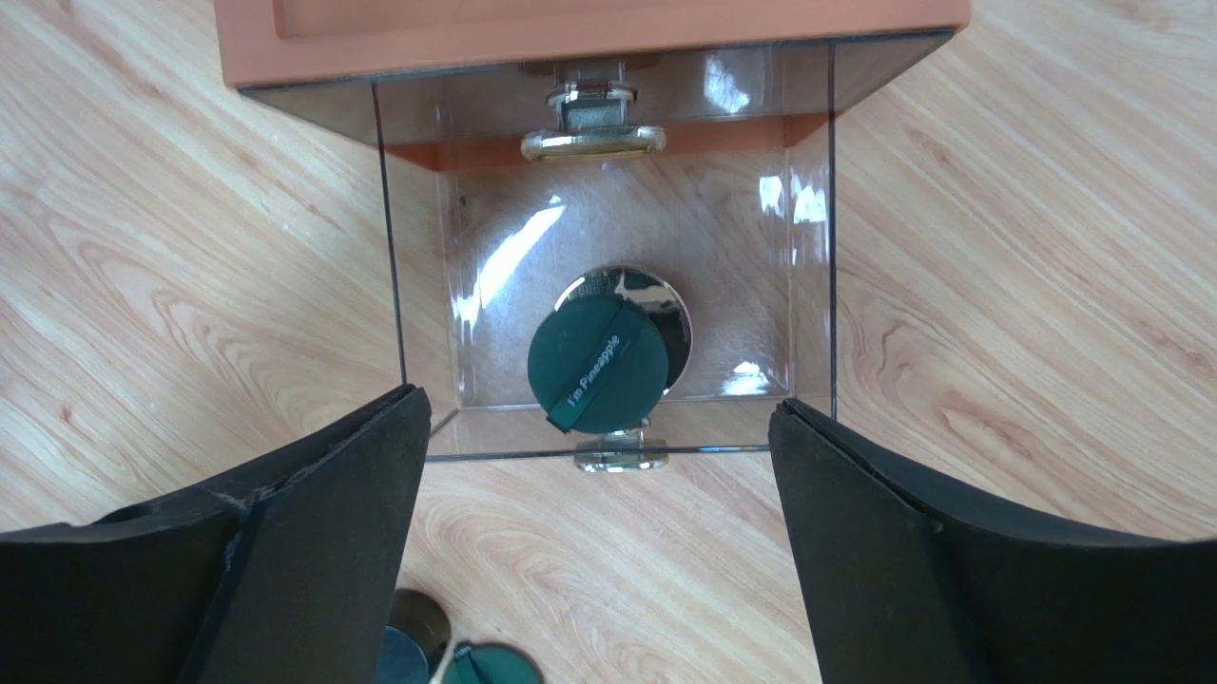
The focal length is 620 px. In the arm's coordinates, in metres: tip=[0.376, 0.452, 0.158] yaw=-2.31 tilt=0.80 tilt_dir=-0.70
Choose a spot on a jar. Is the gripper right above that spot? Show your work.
Jar: at (675, 322)
Spot straight below the gripper: (608, 372)
Gap right in the image: about 0.025 m
Gap up in the image: about 0.017 m
Image right, in the arm's axes = (cos(yaw), sin(yaw)) = (cos(-2.31), sin(-2.31)) = (-0.674, -0.739)
Image up, in the arm's axes = (-sin(yaw), cos(yaw)) = (0.739, -0.674)
Move = gap right * image right + gap up * image up = 0.025 * (-0.674, -0.739) + 0.017 * (0.739, -0.674) = (-0.004, -0.030) m
New position = tip + move = (0.376, 0.452) + (-0.004, -0.030) = (0.372, 0.422) m
Length of the move = sqrt((-0.004)^2 + (-0.030)^2) = 0.030 m
Lined up (within 0.02 m)? 0.030 >= 0.02, so no
